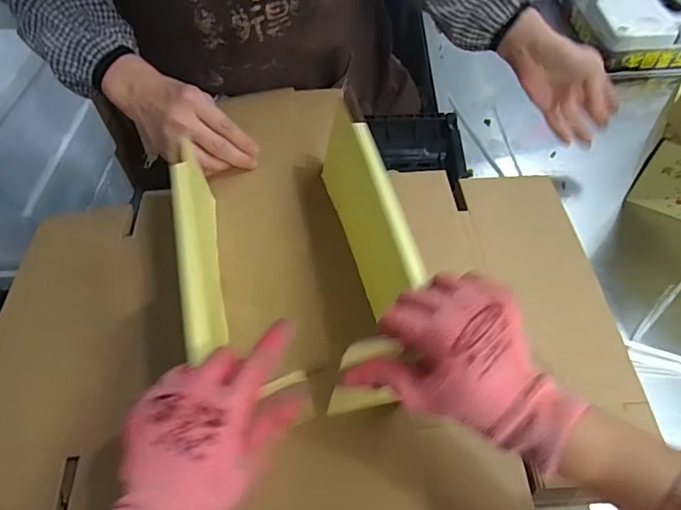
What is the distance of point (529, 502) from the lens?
1.146 feet

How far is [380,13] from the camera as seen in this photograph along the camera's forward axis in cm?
67.8

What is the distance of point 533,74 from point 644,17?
354 mm

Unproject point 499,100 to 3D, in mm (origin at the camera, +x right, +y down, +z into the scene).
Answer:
(255, -248, 763)

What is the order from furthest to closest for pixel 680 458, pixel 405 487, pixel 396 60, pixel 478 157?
pixel 396 60, pixel 478 157, pixel 405 487, pixel 680 458

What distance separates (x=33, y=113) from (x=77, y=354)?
1.041m

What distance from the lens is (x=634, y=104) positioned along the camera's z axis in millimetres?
806

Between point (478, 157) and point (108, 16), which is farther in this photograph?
point (478, 157)

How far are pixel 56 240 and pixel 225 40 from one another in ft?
0.938

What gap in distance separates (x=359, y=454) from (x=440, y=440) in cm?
6.3

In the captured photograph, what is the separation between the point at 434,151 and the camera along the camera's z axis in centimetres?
62.2

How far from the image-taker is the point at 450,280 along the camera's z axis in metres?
0.308

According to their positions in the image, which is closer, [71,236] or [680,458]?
[680,458]

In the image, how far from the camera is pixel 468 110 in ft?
2.462

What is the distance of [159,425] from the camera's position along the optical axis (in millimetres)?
261

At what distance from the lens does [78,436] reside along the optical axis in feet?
1.386

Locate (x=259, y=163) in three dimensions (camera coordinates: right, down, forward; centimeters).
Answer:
(-9.4, -10.6, 55.2)

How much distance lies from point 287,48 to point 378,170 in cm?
26.4

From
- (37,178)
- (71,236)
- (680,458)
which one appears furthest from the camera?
(37,178)

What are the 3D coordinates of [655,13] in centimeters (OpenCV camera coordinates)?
(50.4, -38.7, 76.2)

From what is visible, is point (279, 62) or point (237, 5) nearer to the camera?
point (237, 5)

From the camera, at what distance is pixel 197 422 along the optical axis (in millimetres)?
257

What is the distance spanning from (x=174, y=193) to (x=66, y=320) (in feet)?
0.636
